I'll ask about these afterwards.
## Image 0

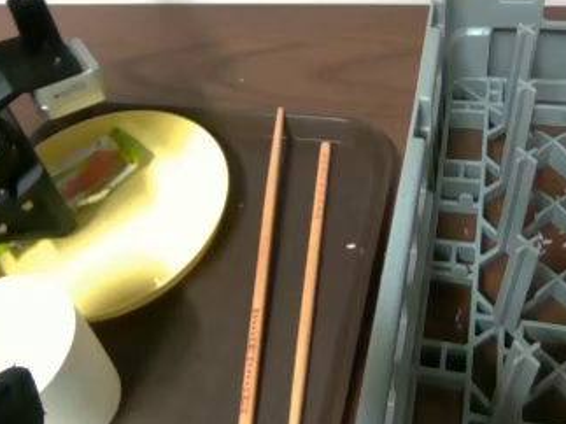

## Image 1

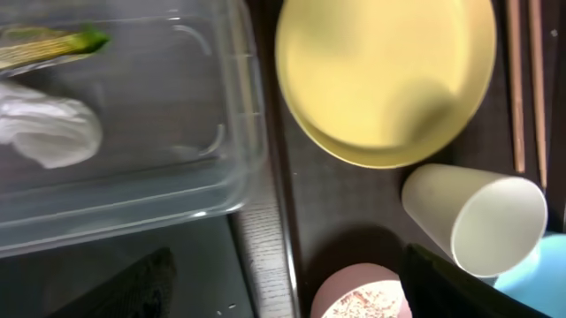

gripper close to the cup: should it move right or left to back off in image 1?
left
